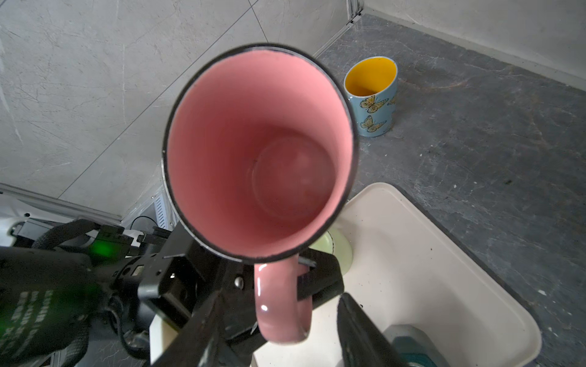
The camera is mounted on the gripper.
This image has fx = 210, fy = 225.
(1) How far off is the beige tray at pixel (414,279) from the hand's fingertips (centimeters)?
Solution: 31.5
(2) what is distance of the blue mug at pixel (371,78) to the camera
[centimeters]
Solution: 38.8
(3) As viewed from the wrist camera, by how much is the blue mug above or below the gripper's line (centimeters)?
Solution: up by 7.9
(4) lateral delta fingertips to the blue mug
[centimeters]
Solution: right by 17.8
